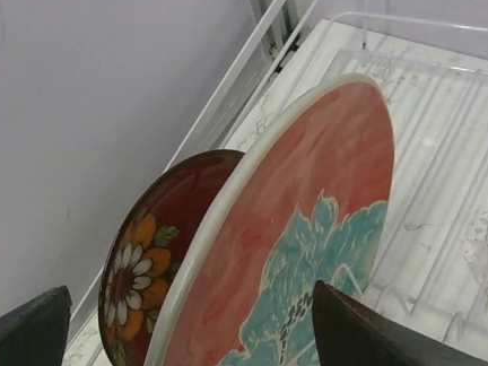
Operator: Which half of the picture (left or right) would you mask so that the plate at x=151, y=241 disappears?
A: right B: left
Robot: B
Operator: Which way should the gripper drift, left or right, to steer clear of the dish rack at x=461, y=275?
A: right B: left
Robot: B
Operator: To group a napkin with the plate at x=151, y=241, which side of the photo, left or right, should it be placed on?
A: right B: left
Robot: B
